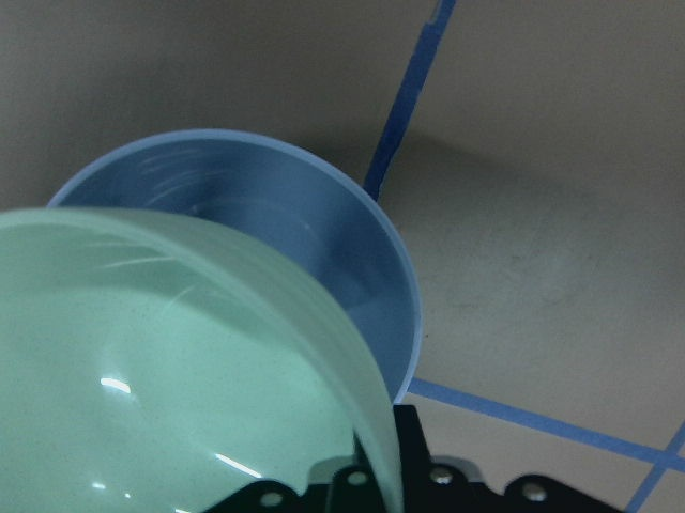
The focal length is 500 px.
> What distance separates the surface at 610,434 from the camera in centimetres?
30.2 centimeters.
> Now find how far the surface at 610,434 is from the surface at 363,196. (Unit: centimetres)
23.9 centimeters.
> How far into the scene is the surface at 651,154, counting from the camera in centimetres?
24.8 centimeters.
> I want to know how far the surface at 130,175 is from the surface at 106,252. (Unit: centimetres)
4.0 centimeters.
> Find the depth of the surface at 130,175. (Unit: centimetres)
18.1 centimeters.
> Which lies at a shorter distance from the camera: the surface at 499,327 or the surface at 106,252?
The surface at 106,252.
